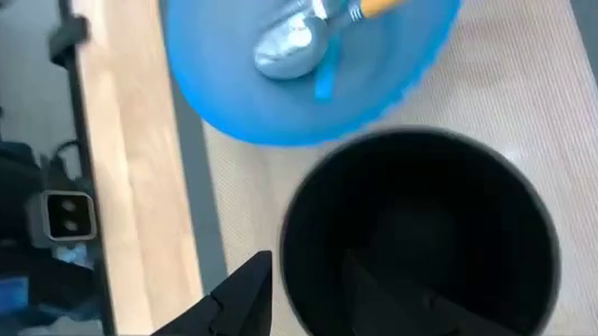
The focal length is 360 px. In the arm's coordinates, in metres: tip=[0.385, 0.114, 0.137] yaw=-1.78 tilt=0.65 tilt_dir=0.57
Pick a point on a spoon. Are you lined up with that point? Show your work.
Spoon: at (293, 50)
Going straight down, the gripper lands at: (389, 246)
Error right in the picture ≈ -0.055 m
Error up in the picture ≈ 0.132 m
Picture right, in the arm's axes = (cos(yaw), sin(yaw)) = (cos(-1.78), sin(-1.78)) = (-0.208, -0.978)
Picture up, in the arm's axes = (-sin(yaw), cos(yaw)) = (0.978, -0.208)
Move = error right × picture right + error up × picture up = -0.055 × (-0.208, -0.978) + 0.132 × (0.978, -0.208) = (0.141, 0.026) m
Target = tip + move = (0.385, 0.114) + (0.141, 0.026) = (0.526, 0.140) m
Distance to move = √(0.141² + 0.026²) = 0.143 m
Lined up (within 0.02 m)? 0.143 ≥ 0.02, so no
